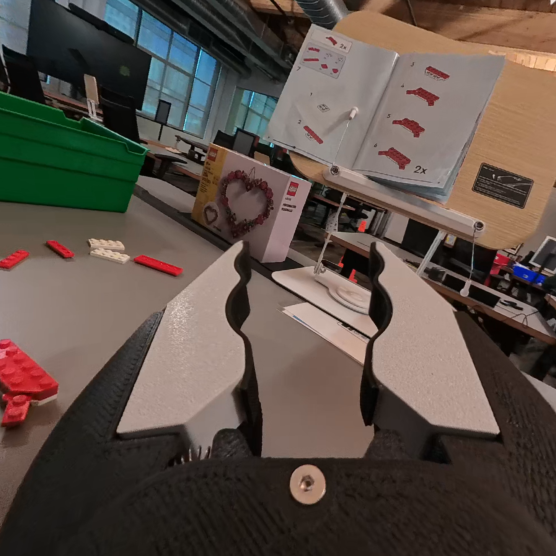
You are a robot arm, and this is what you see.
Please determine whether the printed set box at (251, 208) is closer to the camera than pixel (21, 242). no
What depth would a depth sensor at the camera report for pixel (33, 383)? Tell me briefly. Estimated at 17.4 centimetres.
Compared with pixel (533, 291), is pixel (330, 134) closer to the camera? yes
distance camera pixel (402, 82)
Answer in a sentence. I'd estimate 36.6 centimetres.
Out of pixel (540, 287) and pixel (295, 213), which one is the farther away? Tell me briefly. Probably pixel (540, 287).
